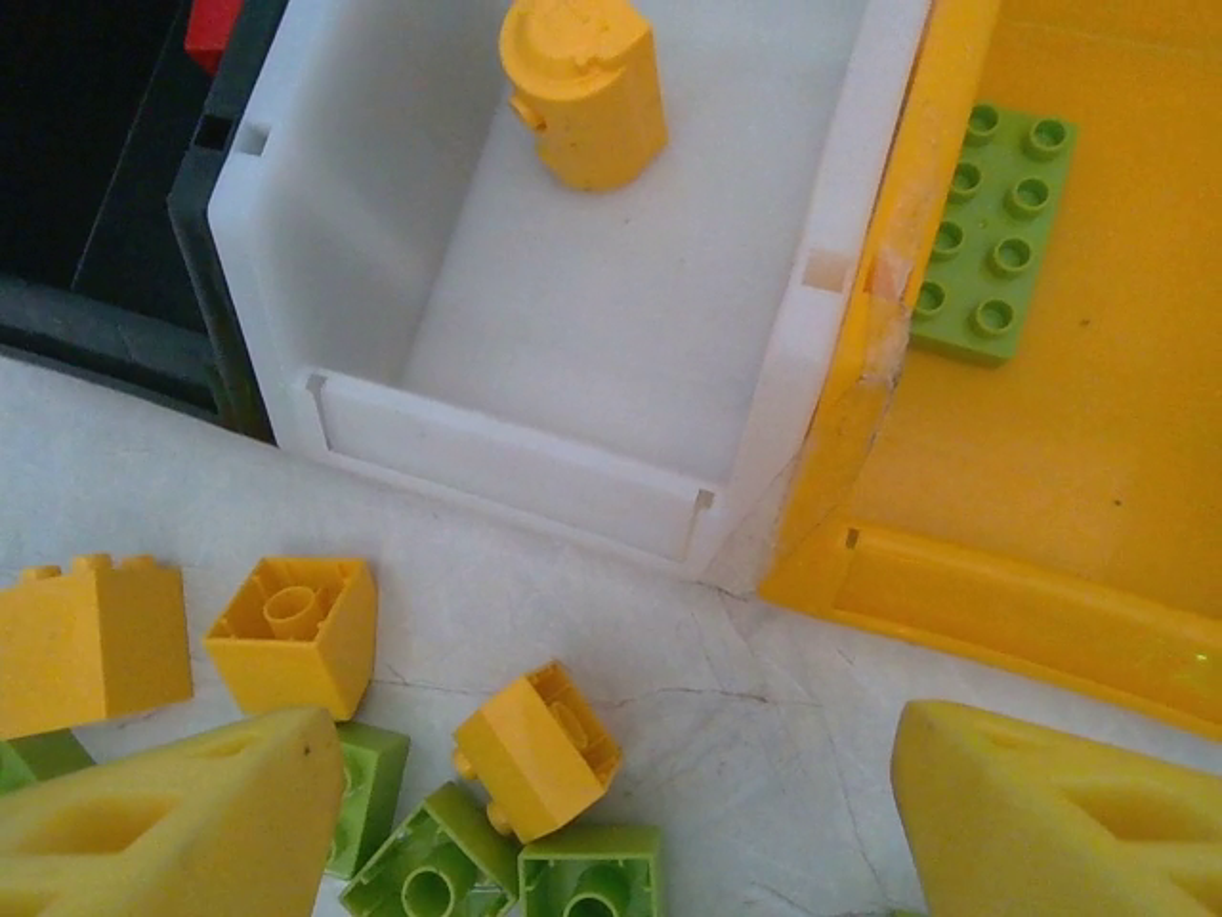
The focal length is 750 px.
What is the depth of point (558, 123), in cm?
18.2
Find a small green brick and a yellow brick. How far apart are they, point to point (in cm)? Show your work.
Small green brick: at (974, 300), depth ≈ 18.2 cm
Yellow brick: at (96, 631), depth ≈ 18.9 cm
Difference across the image ≈ 23.4 cm
Depth difference = 18.9 - 18.2 = 0.7 cm
Total distance = √(difference across the image² + depth difference²) = √(23.4² + 0.7²) = 23.4 cm
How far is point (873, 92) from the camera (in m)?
0.125
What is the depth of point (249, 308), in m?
0.157
